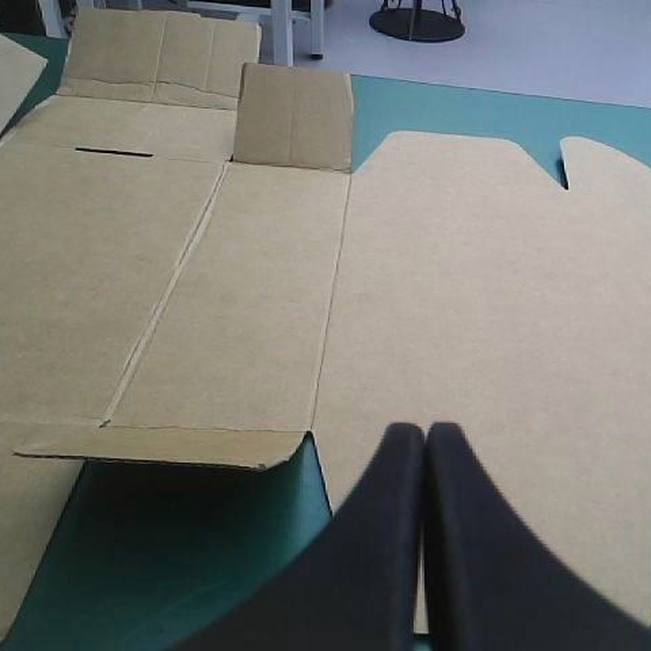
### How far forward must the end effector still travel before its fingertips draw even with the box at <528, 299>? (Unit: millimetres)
289

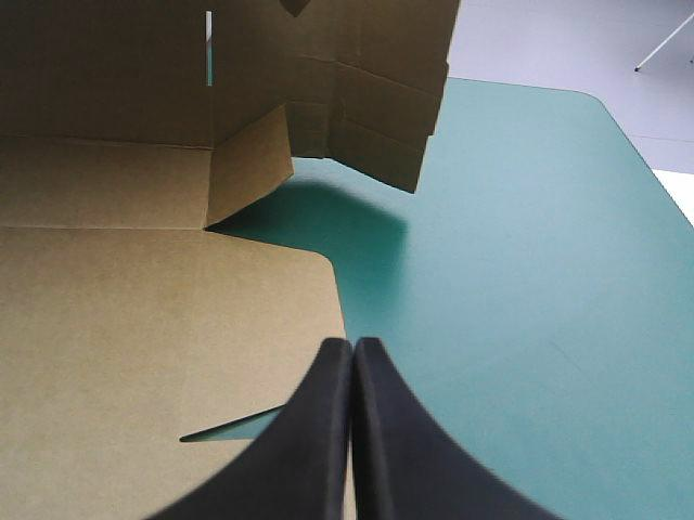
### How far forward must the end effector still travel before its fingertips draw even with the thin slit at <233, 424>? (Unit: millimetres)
123

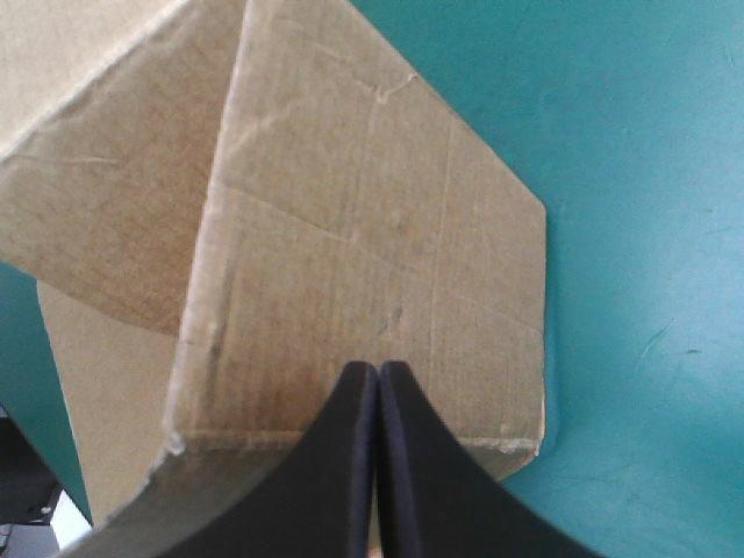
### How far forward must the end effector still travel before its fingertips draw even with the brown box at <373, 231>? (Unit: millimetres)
35

